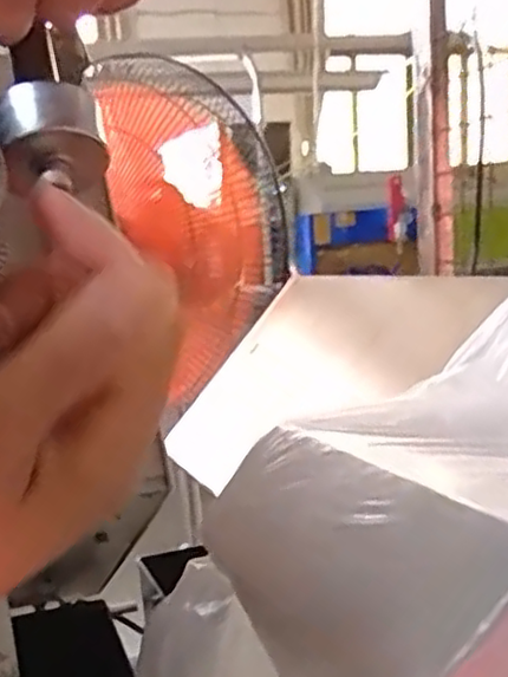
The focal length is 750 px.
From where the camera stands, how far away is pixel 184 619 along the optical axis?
299 millimetres

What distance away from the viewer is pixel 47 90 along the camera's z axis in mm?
194

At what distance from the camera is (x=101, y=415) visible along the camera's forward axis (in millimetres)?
193

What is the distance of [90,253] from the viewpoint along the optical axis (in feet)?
0.643

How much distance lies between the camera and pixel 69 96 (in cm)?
19.5

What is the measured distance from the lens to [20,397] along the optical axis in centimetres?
17.3

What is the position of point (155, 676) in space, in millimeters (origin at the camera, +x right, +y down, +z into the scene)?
(-43, 150, 314)

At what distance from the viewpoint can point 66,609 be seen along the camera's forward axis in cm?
51.9

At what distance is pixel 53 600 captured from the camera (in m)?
0.529

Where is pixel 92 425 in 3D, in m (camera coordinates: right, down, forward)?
(-0.043, 0.023, 0.192)

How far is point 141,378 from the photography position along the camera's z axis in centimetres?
19.6

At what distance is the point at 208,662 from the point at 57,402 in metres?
0.139

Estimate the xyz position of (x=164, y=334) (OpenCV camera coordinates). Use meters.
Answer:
(-0.024, 0.000, 0.197)
